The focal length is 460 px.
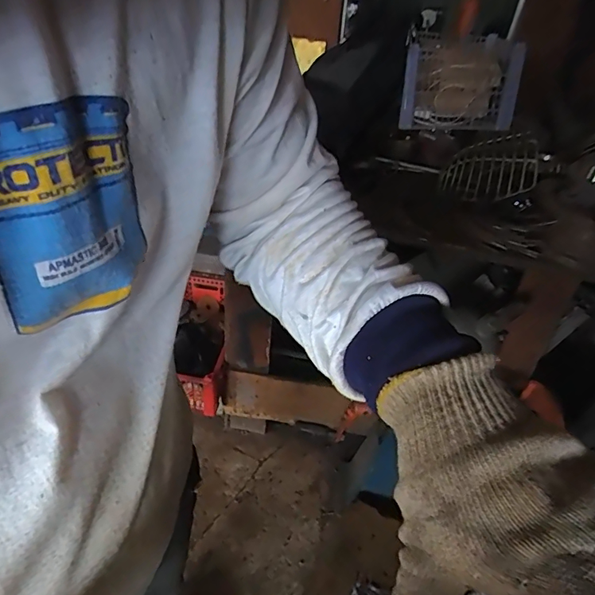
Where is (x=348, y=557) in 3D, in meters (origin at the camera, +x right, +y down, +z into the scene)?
(0.118, 0.596, 1.045)

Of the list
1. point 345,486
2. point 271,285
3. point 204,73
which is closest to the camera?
point 204,73

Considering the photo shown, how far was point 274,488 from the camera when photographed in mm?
1281

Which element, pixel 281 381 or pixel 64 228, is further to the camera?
pixel 281 381

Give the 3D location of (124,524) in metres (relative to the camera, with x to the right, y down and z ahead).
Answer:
(-0.095, 0.124, 0.249)

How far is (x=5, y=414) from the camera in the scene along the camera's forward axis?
21.1 cm

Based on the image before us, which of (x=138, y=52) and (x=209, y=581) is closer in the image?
(x=138, y=52)

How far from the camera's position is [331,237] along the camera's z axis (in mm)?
297

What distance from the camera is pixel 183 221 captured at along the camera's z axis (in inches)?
9.94

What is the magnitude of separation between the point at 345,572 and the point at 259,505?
315 millimetres

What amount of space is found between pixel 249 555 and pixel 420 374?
43.54 inches

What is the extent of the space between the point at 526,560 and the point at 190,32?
255 mm

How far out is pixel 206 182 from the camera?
9.57 inches

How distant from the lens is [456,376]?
225 mm

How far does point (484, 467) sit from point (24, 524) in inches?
8.18

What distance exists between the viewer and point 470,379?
0.736ft

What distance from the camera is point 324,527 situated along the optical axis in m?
1.207

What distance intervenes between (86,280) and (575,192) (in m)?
0.924

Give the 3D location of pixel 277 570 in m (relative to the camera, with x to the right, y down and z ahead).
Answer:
(-0.050, 0.670, 1.117)

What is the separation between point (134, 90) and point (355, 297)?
0.156m

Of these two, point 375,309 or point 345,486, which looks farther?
point 345,486

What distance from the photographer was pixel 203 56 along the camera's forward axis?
205 millimetres

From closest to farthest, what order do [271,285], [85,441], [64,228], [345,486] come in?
[64,228]
[85,441]
[271,285]
[345,486]
